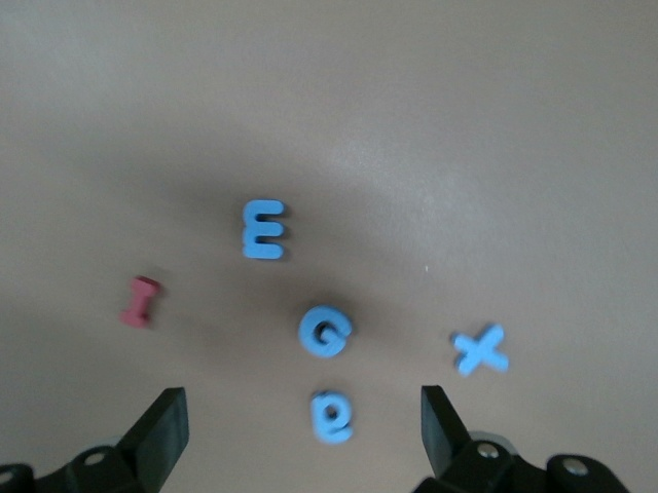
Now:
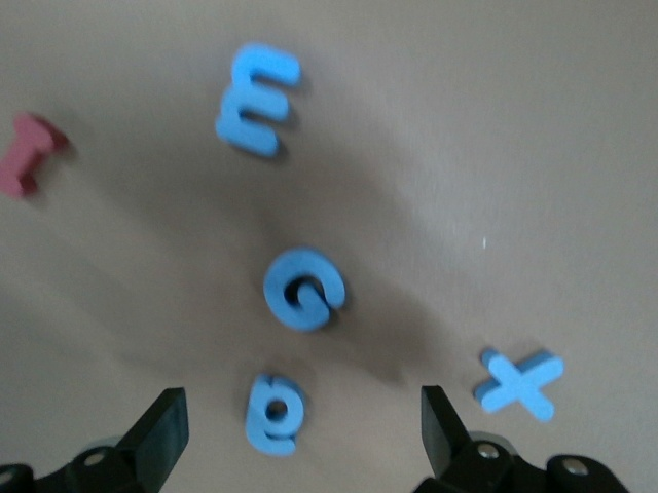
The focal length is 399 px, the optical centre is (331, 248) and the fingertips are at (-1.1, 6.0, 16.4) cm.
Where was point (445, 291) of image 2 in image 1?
[415, 303]
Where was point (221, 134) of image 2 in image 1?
[249, 254]
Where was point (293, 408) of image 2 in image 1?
[342, 407]
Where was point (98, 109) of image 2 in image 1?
[172, 262]
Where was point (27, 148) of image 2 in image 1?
[140, 297]
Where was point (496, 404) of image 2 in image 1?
[467, 370]
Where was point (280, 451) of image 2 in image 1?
[343, 438]
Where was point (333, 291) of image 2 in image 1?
[344, 327]
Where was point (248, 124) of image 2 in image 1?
[261, 244]
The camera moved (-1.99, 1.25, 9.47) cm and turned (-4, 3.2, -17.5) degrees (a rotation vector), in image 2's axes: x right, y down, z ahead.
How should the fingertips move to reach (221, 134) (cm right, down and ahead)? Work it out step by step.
In image 1: (249, 254)
Lens distortion: small
Corrected for the turn = (249, 254) rotated by (4, -3.2, 17.5) degrees = (232, 198)
Disparity in y = 198 - 134 = 64 px
Pixels from centre = 198 - 248 = -50 px
Depth = (focal length * move down - pixels from centre * move ahead) / disparity = (399 * 1.25 - (-50) * 9.47) / 64 = (498.75 - (-473.5)) / 64 = 972.25 / 64 = 15.2 cm
Right of the camera = (x - centre x) * depth / focal length = (221 - 331) * 15.2 / 399 = -4.2 cm
Down from the camera = (y - centre y) * depth / focal length = (134 - 248) * 15.2 / 399 = -4.3 cm
From the fingertips = (right, down, depth) - fingertips = (-4.2, -4.3, 15.2) - (-1.1, 6.0, 16.4) = (-3.1, -10.3, -1.2) cm
Is that point where the fingertips would close? no
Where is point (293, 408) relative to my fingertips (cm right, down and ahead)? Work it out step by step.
In image 1: (342, 407)
Lens distortion: small
Corrected for the turn = (342, 407) rotated by (4, -3.2, 17.5) degrees = (277, 369)
Disparity in y = 369 - 408 = -39 px
Pixels from centre = 369 - 248 = 121 px
Depth = (focal length * move down - pixels from centre * move ahead) / disparity = (399 * 1.25 - 121 * 9.47) / (-39) = (498.75 - 1145.87) / (-39) = -647.12 / (-39) = 16.6 cm
Right of the camera = (x - centre x) * depth / focal length = (293 - 331) * 16.6 / 399 = -1.6 cm
Down from the camera = (y - centre y) * depth / focal length = (408 - 248) * 16.6 / 399 = 6.7 cm
From the fingertips = (right, down, depth) - fingertips = (-1.6, 6.7, 16.6) - (-1.1, 6.0, 16.4) = (-0.5, 0.7, 0.2) cm
Is that point where the fingertips would close? yes
